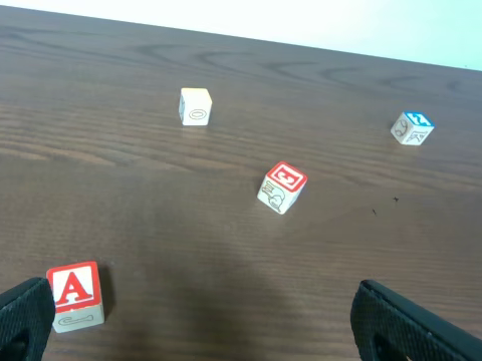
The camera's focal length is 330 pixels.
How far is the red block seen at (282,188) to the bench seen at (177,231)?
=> They're about 9.8 cm apart.
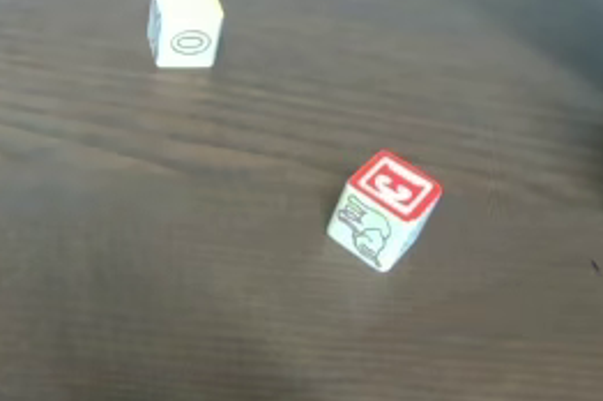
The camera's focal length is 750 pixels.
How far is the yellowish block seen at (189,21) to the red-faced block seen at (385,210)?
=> They're about 13.7 cm apart.
